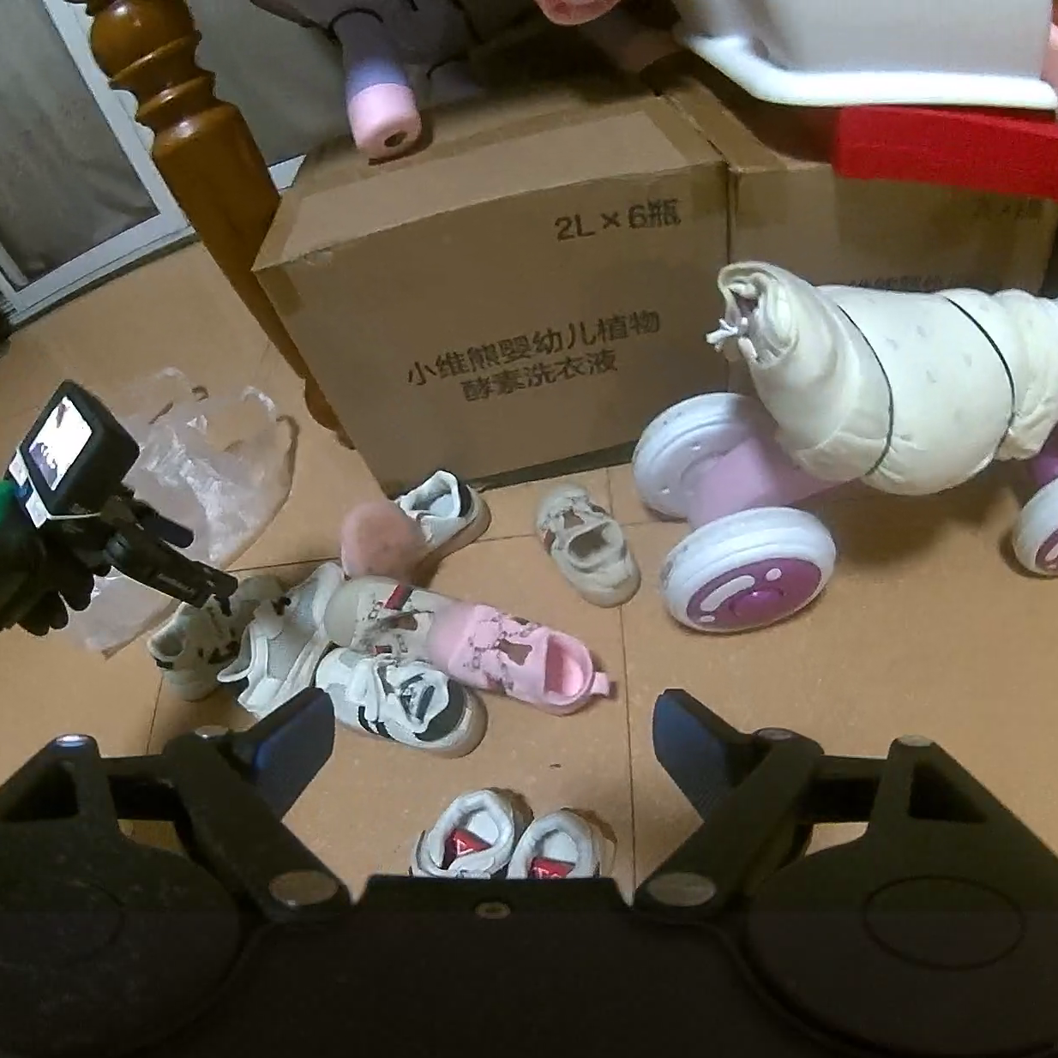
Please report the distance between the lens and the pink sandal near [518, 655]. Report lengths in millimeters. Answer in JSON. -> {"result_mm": 466}
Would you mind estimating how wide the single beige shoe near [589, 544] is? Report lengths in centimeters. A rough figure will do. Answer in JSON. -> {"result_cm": 7}
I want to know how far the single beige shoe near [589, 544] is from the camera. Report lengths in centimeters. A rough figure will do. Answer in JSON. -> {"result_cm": 53}
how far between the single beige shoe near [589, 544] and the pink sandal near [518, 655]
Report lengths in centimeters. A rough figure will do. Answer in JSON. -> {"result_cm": 12}
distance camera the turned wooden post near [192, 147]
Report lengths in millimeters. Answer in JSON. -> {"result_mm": 399}
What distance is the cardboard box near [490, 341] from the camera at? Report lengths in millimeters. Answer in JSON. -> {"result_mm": 496}
